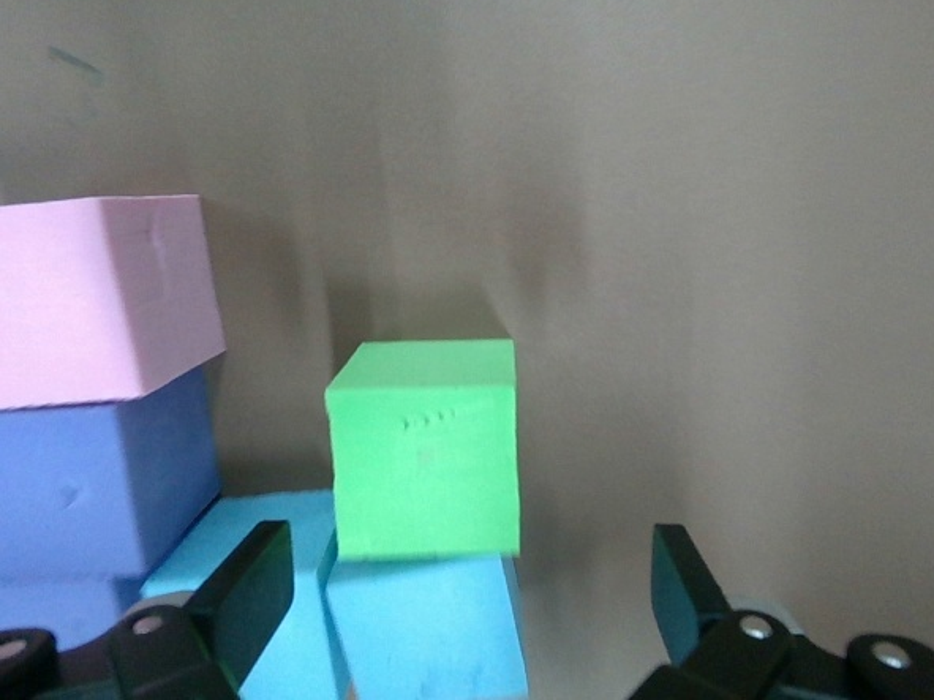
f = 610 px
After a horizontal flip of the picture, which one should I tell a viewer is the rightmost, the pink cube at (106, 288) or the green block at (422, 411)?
the pink cube
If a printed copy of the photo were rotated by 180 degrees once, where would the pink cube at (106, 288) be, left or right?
right
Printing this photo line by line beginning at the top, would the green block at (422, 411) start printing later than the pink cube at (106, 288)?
yes
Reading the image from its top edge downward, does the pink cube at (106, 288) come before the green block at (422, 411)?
yes
